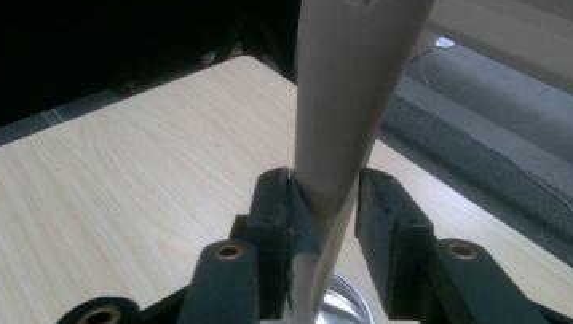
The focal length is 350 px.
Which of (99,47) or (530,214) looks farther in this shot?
(530,214)

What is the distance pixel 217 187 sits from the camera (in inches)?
18.52

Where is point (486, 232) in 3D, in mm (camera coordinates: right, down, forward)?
(267, 94, 456)

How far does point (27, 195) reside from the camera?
44.0cm

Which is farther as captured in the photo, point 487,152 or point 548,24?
point 487,152

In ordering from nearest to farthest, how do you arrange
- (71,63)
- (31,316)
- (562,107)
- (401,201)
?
(401,201), (31,316), (71,63), (562,107)

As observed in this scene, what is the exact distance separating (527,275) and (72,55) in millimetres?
1109

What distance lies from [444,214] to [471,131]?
4.591ft

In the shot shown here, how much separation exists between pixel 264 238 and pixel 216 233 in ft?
1.182

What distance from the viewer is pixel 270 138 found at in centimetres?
54.7

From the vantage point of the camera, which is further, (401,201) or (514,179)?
(514,179)

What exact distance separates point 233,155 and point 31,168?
27.3 cm

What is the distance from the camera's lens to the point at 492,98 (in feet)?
6.167

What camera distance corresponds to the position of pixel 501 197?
4.599ft

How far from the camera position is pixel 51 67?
92.3 centimetres

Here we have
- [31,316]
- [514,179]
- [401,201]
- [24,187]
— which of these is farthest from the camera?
[514,179]

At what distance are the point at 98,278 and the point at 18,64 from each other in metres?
0.765

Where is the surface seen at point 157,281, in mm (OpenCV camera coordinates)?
(-141, 131, 374)

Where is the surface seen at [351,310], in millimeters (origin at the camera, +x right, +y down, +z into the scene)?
(70, 158, 362)

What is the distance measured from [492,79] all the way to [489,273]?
2.330m

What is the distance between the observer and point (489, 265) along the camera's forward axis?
6.6cm

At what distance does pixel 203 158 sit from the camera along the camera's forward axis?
50.5 centimetres

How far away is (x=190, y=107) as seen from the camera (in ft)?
1.912
